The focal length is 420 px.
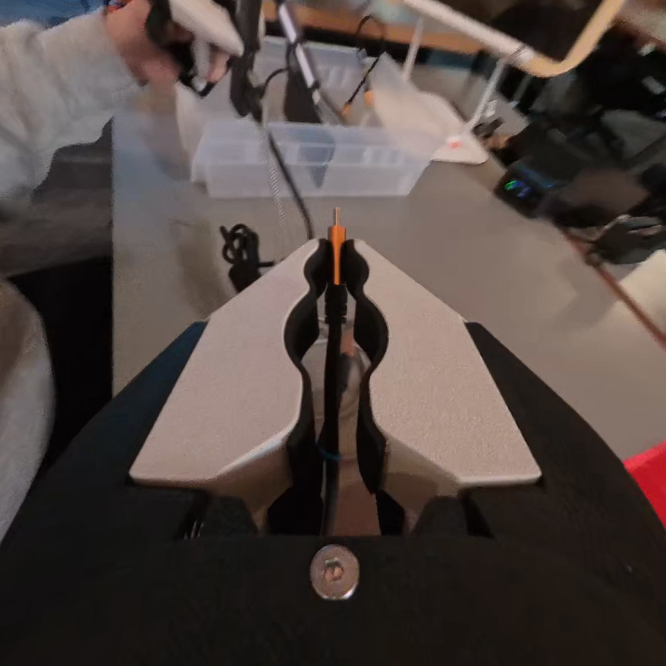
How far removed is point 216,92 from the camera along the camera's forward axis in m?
0.493

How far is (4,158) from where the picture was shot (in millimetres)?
356

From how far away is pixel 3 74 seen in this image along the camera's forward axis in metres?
0.323

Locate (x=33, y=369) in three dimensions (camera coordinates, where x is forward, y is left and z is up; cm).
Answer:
(36.9, 25.5, -2.6)

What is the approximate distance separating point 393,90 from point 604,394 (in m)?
0.466

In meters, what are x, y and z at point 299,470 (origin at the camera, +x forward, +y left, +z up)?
(0.078, 0.006, -0.023)

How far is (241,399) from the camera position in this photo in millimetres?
80

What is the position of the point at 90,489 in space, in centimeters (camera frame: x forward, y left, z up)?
(6.7, 3.6, -2.2)

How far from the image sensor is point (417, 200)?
1.808 ft

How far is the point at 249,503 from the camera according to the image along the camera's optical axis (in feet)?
0.241

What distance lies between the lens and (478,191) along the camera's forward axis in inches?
23.74

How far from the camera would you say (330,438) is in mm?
133

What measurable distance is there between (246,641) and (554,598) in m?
0.035

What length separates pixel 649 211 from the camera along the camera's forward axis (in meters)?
1.745
